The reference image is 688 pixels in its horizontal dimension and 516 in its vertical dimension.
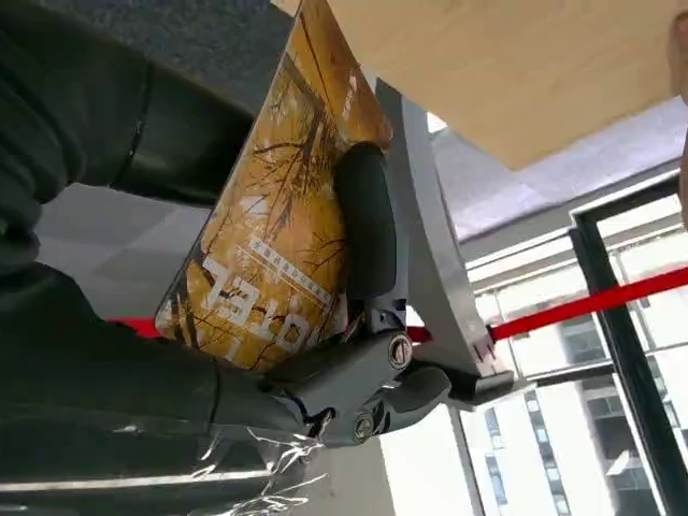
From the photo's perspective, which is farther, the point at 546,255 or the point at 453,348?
the point at 546,255

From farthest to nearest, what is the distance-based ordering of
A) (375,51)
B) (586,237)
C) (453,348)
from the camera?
(586,237) > (453,348) > (375,51)

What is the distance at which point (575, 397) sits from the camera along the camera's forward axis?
3.255 m

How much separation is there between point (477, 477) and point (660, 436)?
55.22 inches

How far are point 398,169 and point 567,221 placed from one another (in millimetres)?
2264

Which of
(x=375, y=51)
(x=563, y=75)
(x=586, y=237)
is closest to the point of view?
(x=375, y=51)

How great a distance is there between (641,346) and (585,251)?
725 millimetres

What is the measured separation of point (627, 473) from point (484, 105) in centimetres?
350.5

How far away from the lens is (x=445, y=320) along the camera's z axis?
116.3 cm

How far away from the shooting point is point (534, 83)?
39.6cm

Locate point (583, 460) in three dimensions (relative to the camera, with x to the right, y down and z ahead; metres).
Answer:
(1.688, 1.430, 3.174)

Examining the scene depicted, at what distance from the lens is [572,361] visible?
330.7cm

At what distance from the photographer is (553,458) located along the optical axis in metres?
3.306

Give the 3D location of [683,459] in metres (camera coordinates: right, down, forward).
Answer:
(2.061, 1.225, 2.698)

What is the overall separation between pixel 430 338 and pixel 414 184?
422 millimetres

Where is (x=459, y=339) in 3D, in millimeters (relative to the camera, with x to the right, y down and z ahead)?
(286, 200, 1135)

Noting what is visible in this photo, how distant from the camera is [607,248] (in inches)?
127.51

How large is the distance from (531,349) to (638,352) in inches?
30.17

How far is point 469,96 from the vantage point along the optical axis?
0.397 m

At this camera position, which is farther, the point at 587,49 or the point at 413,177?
the point at 413,177

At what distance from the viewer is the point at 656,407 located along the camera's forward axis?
2794 millimetres

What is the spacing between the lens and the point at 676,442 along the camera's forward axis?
8.974 feet

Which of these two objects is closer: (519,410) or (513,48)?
(513,48)
